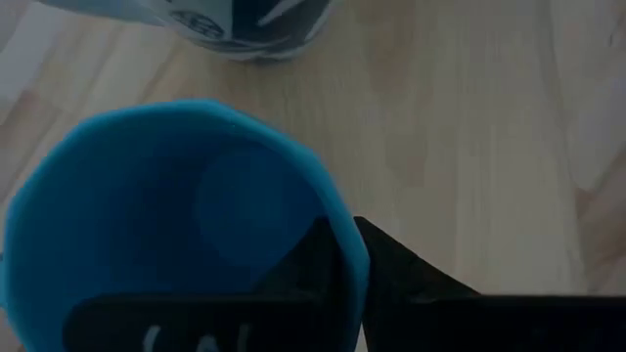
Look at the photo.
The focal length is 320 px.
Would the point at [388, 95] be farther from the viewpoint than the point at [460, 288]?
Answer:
Yes.
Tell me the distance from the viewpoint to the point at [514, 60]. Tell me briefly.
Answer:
16.9 cm from the camera.
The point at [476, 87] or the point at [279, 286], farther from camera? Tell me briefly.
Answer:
The point at [476, 87], it's more distant.
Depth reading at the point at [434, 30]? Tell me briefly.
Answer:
I'd estimate 16.4 cm.
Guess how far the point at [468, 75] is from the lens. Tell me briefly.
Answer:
Maybe 16.8 cm.
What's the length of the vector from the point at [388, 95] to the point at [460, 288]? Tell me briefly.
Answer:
About 12.3 cm, straight-line.
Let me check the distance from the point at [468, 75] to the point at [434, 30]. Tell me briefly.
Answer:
Roughly 3.0 cm in a straight line.
